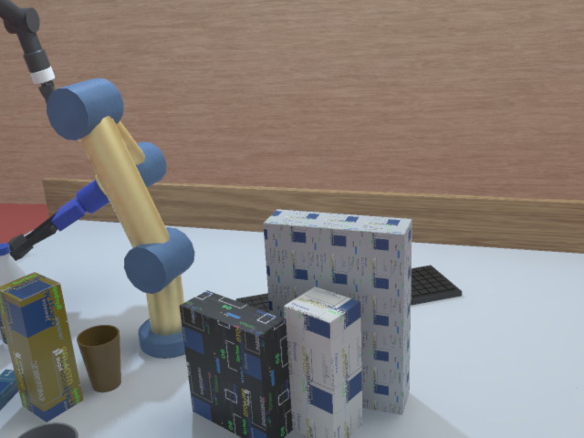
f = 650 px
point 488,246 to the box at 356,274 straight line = 70.9 cm
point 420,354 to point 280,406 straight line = 31.8 cm
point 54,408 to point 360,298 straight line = 51.0 cm
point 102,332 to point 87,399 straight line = 11.0 cm
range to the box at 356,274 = 92.8 cm
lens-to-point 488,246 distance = 153.7 cm
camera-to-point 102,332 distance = 109.1 cm
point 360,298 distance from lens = 94.0 cm
